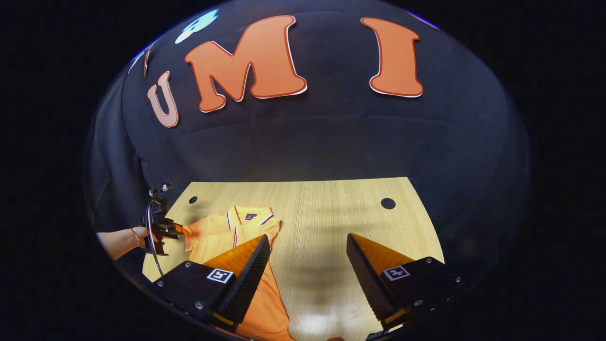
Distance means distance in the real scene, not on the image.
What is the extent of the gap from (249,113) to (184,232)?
54.4cm

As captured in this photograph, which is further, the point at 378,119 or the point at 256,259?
the point at 378,119

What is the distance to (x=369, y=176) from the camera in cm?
56.7

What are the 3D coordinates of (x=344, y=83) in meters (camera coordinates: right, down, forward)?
(0.102, -0.256, 0.302)

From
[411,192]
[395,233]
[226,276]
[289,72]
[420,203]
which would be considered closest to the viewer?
[226,276]

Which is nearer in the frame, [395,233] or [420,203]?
[395,233]

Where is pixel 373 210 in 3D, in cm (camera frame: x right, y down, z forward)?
(23.3, 13.8, 45.8)

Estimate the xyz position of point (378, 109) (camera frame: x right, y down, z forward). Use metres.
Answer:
(0.203, -0.202, 0.340)

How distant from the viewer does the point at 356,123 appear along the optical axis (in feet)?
1.28

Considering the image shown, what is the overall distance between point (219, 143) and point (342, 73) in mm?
496

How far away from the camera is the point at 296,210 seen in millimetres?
511

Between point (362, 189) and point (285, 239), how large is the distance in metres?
0.35

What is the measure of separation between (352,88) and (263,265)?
1.387 ft

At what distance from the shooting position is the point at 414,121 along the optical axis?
0.34 meters

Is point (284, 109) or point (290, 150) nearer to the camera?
point (284, 109)

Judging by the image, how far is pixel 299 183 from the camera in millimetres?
638

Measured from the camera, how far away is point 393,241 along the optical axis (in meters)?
0.34

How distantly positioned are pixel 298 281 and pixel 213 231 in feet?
1.15

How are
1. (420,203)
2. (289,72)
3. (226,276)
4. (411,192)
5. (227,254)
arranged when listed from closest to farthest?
(226,276)
(227,254)
(289,72)
(420,203)
(411,192)

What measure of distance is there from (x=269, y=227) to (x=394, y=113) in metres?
0.53

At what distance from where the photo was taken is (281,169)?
59.1 cm

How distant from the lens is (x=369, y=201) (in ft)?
1.62

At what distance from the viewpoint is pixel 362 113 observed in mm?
363
